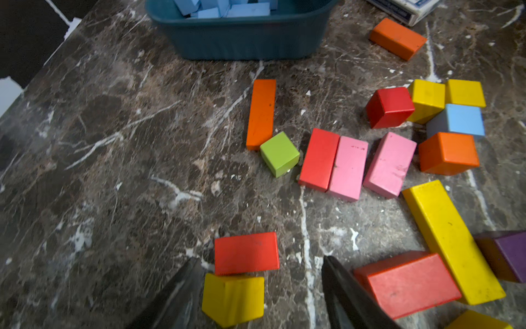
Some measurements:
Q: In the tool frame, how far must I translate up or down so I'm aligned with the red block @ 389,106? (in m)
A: Up: 0.047 metres.
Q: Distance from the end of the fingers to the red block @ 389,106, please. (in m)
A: 0.194 metres.
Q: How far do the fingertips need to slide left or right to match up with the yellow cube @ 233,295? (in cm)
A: Left: 2.1 centimetres.
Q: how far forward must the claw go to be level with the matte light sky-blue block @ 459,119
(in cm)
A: 11.2 centimetres.
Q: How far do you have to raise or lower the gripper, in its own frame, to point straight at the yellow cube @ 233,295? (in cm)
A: Down: 7.4 centimetres.
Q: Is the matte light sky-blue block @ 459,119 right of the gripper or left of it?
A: Right.
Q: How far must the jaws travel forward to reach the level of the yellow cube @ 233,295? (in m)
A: 0.026 metres.
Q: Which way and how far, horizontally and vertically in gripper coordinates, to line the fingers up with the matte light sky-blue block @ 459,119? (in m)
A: Right: 0.194 metres, up: 0.040 metres.
